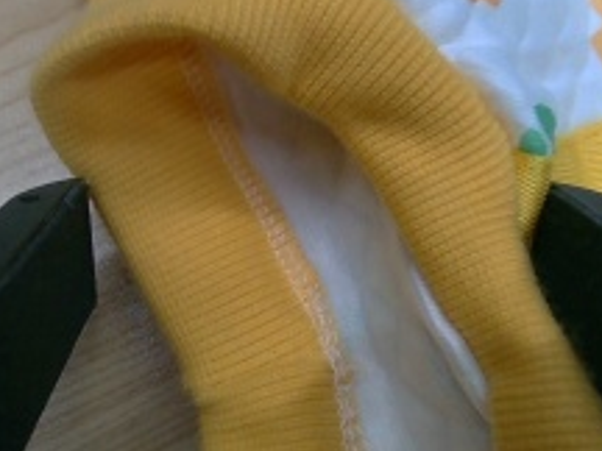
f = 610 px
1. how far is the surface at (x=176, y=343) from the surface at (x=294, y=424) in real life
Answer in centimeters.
Approximately 1.9 cm
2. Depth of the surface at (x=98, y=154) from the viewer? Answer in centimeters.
Approximately 7.9 cm
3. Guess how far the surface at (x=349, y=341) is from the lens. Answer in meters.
Approximately 0.085 m
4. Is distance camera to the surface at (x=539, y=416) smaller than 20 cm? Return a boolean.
True
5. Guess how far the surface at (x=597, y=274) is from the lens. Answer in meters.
Approximately 0.080 m
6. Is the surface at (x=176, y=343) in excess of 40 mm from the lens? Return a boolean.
True
